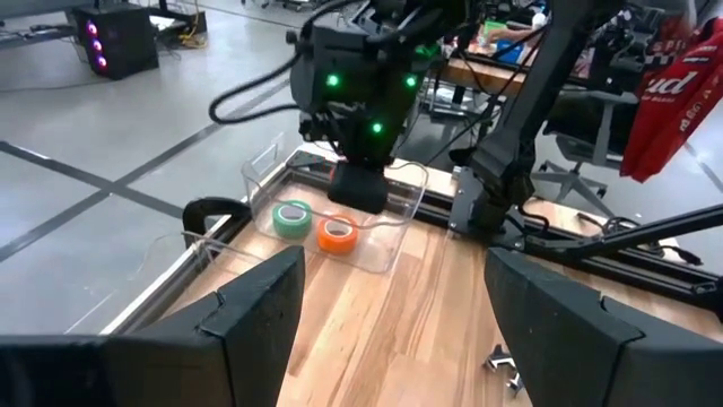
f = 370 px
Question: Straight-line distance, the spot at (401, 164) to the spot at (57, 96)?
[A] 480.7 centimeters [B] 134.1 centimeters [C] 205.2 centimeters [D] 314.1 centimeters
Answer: [D] 314.1 centimeters

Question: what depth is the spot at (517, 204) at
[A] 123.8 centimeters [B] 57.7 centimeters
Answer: [B] 57.7 centimeters

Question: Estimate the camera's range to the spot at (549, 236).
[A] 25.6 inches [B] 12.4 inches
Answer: [A] 25.6 inches

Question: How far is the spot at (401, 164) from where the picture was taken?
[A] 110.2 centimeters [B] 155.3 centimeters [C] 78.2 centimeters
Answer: [C] 78.2 centimeters

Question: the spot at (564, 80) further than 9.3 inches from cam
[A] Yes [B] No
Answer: [A] Yes

